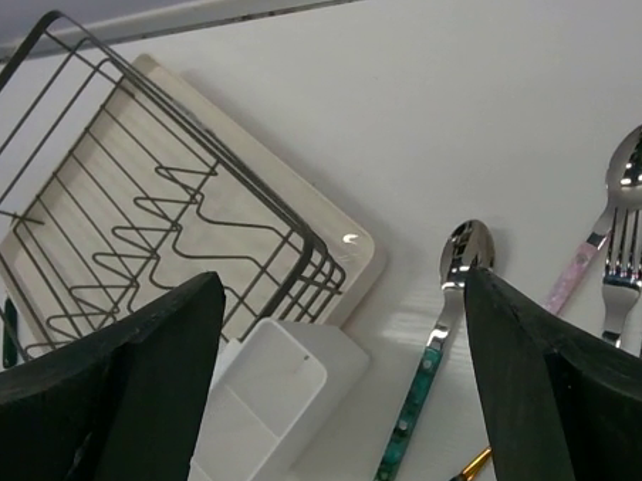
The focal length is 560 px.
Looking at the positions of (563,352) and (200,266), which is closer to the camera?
(563,352)

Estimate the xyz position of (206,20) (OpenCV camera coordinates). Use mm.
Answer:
(-133, -256, 647)

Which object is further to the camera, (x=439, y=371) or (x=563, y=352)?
(x=439, y=371)

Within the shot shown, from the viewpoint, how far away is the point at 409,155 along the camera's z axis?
0.46 meters

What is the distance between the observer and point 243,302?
1.551 ft

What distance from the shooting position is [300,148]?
519 millimetres

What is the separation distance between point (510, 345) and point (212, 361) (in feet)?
0.24

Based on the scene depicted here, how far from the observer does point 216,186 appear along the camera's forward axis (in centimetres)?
52.5

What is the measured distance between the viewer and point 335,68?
522mm

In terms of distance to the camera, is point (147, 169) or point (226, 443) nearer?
point (226, 443)

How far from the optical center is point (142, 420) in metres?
0.10

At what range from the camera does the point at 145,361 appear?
0.10m

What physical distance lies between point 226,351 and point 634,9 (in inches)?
14.90

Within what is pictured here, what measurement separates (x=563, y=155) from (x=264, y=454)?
28.5 cm

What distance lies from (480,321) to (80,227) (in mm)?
553

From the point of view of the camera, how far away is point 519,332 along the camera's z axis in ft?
0.31

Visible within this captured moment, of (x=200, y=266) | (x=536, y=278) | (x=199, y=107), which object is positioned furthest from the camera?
(x=199, y=107)

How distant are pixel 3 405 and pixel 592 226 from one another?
1.251 feet

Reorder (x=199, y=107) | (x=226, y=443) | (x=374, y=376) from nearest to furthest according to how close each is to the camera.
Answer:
(x=226, y=443) → (x=374, y=376) → (x=199, y=107)

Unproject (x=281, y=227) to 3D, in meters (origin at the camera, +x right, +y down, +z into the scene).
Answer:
(-0.032, -0.011, 0.479)

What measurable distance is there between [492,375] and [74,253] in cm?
56.2

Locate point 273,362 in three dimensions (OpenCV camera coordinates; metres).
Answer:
(-0.027, 0.069, 0.327)

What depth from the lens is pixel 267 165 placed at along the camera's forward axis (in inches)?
19.73
